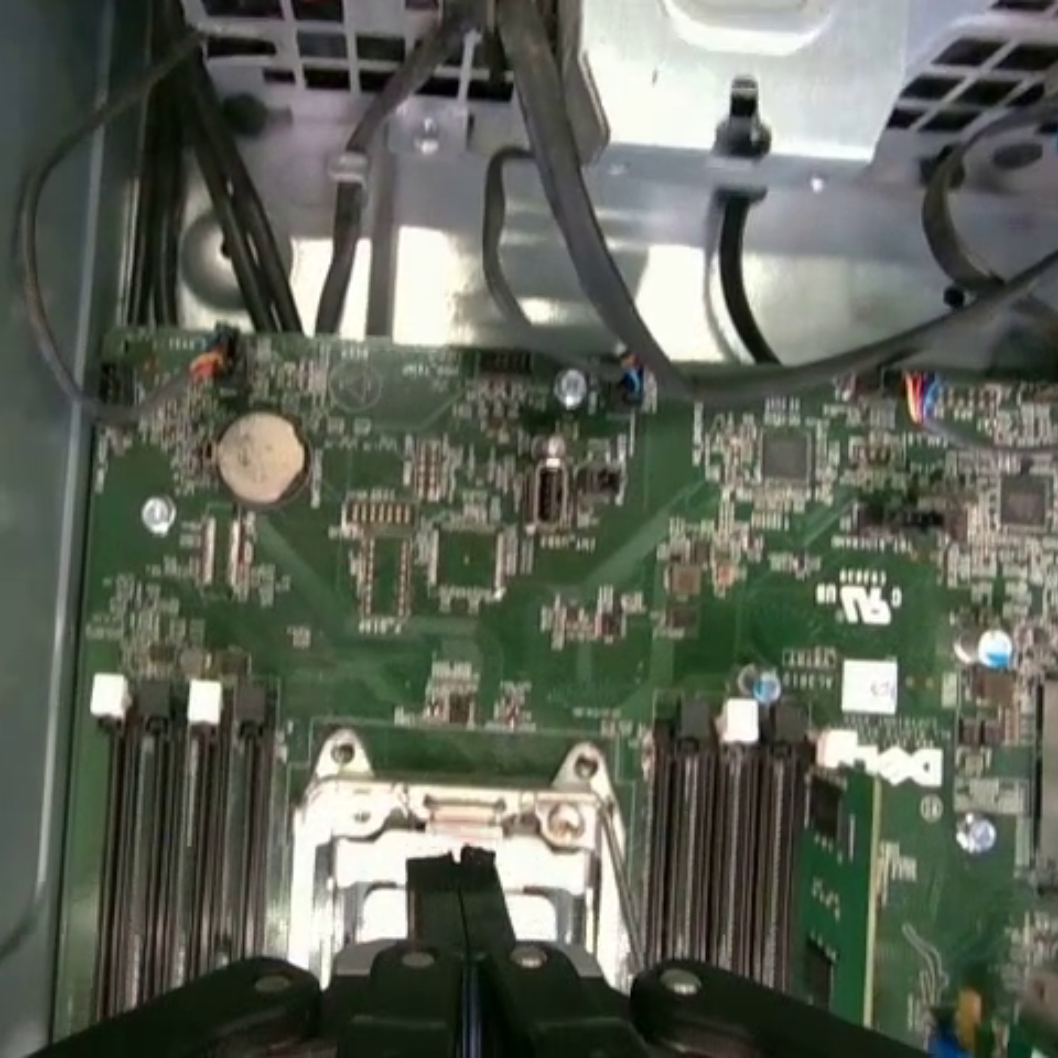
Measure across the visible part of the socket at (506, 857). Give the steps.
Real size: about 7.6 cm
Endpoints: (291, 854), (623, 859)
Size in the image = sqrt((623 - 291)^2 + (859 - 854)^2) = 332 px
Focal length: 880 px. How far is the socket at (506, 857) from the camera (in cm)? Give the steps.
Depth = focal length * real size / size in the image = 880 * 7.6 / 332 = 20.1 cm
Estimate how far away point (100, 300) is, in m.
0.205
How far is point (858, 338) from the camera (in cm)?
22.1
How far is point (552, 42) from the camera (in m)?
0.139
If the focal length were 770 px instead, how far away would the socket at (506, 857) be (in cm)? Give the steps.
Depth = focal length * real size / size in the image = 770 * 7.6 / 332 = 17.6 cm
